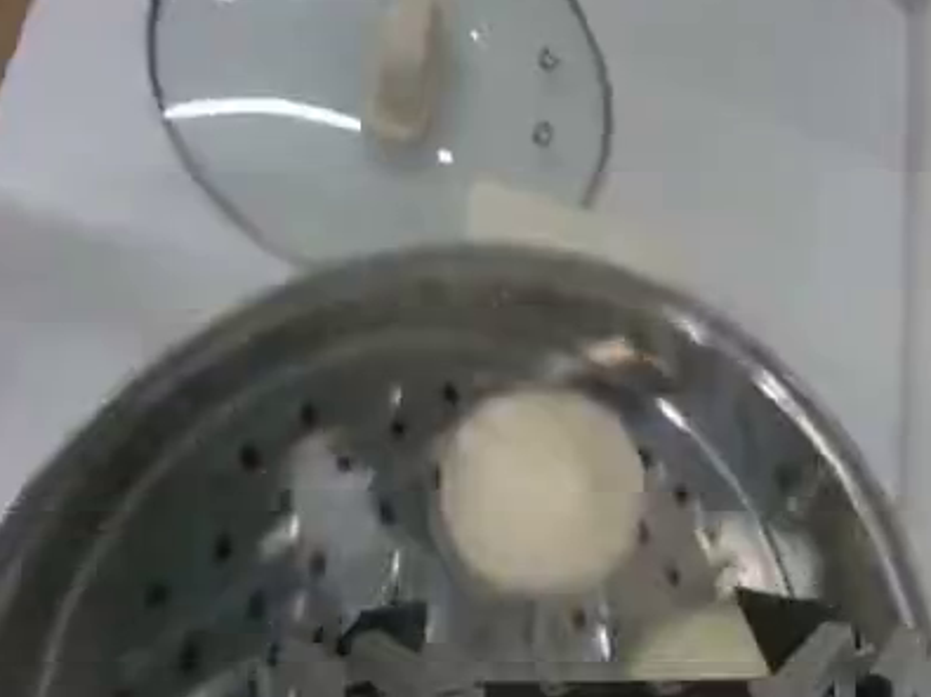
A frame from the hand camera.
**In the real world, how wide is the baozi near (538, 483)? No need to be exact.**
About 7cm.

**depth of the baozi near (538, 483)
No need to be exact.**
About 25cm.

